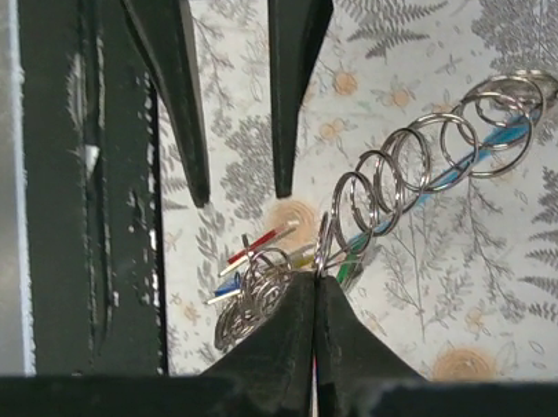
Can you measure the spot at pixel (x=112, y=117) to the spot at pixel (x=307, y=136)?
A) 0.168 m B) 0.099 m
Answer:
A
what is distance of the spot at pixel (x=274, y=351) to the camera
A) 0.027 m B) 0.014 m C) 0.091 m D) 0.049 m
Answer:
C
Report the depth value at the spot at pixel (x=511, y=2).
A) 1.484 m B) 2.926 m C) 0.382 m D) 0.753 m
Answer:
C
